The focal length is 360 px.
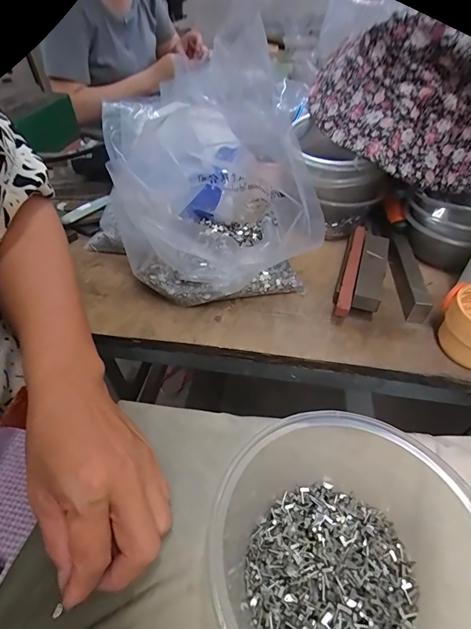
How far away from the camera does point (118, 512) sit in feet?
0.65

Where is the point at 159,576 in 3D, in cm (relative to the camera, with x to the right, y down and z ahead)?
(-4.6, 15.9, 21.8)

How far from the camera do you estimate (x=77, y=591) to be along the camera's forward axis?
191 mm

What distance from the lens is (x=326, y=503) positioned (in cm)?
23.9

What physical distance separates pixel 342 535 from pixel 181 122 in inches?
15.51

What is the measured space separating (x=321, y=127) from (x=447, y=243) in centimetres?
18.1

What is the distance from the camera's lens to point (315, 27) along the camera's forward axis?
1.42m

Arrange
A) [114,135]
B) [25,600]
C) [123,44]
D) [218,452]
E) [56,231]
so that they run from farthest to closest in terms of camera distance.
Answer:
1. [123,44]
2. [114,135]
3. [56,231]
4. [218,452]
5. [25,600]

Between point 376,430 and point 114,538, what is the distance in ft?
0.53

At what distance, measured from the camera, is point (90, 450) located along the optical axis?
201 mm

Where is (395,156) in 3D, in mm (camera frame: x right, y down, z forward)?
(154, -152, 347)

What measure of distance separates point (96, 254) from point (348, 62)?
34.1cm

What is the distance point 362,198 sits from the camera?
1.269ft

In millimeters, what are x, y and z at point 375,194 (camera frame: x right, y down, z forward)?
(150, -128, 385)

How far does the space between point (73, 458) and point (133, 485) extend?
1.47 inches

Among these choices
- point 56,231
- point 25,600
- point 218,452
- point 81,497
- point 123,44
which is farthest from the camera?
point 123,44

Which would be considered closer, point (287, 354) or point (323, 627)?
point (323, 627)

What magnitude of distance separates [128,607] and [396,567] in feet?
0.52

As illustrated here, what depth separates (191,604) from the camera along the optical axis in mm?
210

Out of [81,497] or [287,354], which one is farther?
[287,354]

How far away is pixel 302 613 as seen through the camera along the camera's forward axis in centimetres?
20.4

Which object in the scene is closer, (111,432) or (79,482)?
(79,482)

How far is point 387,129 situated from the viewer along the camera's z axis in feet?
1.13
